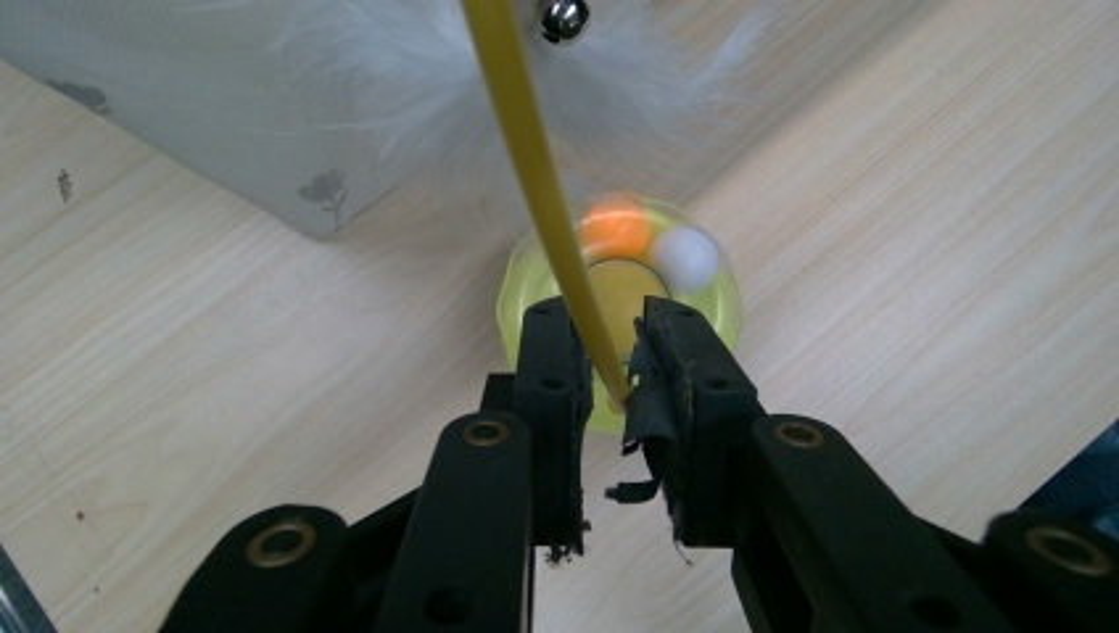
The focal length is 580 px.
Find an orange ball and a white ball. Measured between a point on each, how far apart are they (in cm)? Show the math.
Orange ball: at (616, 228), depth ≈ 18.8 cm
White ball: at (684, 251), depth ≈ 18.6 cm
Difference across the image ≈ 2.3 cm
Depth difference = 18.8 - 18.6 = 0.2 cm
Distance = √(difference across the image² + depth difference²) = √(2.3² + 0.2²) = 2.3 cm
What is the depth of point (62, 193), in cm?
26.7
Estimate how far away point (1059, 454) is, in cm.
24.2
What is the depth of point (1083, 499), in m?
0.304
